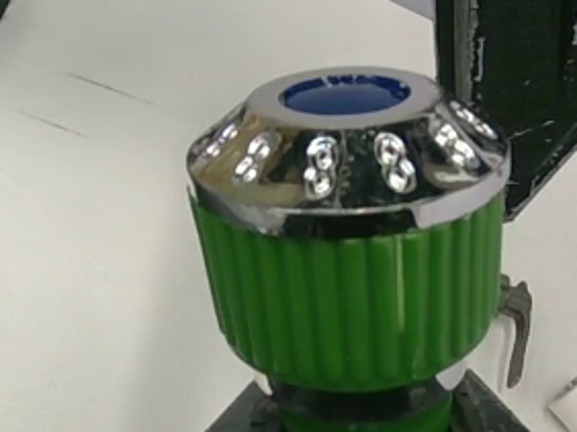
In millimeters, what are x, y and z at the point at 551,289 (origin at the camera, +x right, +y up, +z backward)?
(181, -50, -533)

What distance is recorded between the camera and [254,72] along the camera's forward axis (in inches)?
21.18

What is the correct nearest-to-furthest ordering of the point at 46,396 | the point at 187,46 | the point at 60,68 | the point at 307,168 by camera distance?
the point at 307,168
the point at 46,396
the point at 60,68
the point at 187,46

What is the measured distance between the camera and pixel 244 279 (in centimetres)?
9.3

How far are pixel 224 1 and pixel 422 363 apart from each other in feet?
1.656

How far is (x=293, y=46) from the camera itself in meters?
0.570

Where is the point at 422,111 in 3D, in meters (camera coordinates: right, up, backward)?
(0.016, 0.012, -0.094)

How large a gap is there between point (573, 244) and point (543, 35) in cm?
42.8

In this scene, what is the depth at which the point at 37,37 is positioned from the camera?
0.480 metres

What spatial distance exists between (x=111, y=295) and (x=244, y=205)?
1.068 ft

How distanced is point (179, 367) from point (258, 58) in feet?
0.784

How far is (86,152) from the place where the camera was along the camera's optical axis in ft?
1.465

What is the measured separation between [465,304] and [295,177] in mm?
26

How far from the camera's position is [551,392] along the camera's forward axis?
1.568 feet

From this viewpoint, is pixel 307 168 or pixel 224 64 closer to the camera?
pixel 307 168

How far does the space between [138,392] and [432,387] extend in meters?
0.294

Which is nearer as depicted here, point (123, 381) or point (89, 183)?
point (123, 381)

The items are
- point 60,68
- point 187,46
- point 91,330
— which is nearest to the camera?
point 91,330

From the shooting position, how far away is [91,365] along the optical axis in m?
0.375

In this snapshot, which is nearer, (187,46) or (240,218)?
(240,218)

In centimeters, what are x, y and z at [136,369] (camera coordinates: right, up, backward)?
(-7.2, -7.3, -38.3)

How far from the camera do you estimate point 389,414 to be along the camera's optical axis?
99 millimetres

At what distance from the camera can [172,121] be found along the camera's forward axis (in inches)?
19.03
